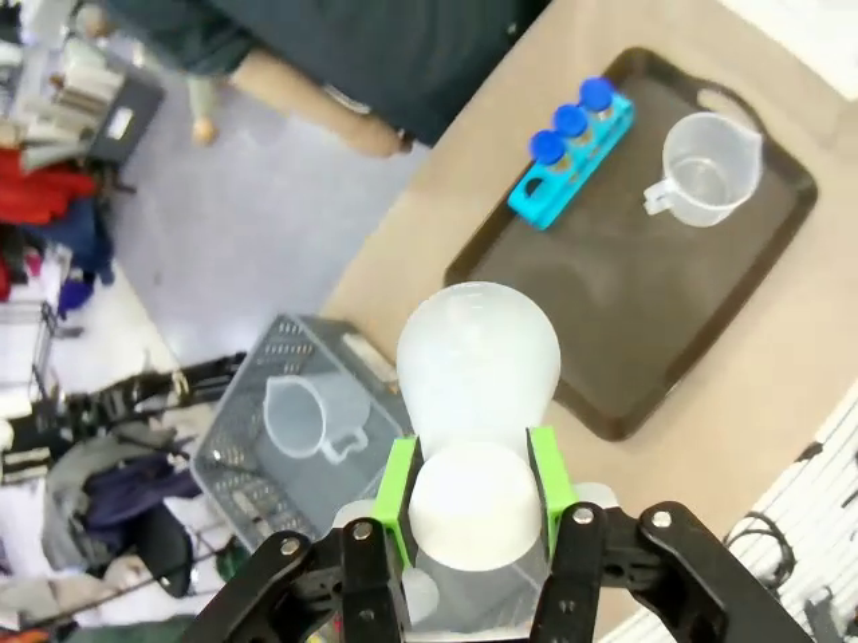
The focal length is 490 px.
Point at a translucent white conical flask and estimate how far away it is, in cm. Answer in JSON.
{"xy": [477, 354], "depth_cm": 18.7}
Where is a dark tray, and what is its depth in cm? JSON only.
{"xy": [638, 291], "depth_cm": 51.2}
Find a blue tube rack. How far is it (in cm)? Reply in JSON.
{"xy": [546, 188], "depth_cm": 49.8}
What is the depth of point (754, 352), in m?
0.464
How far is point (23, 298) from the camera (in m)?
2.510
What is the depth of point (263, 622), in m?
0.085
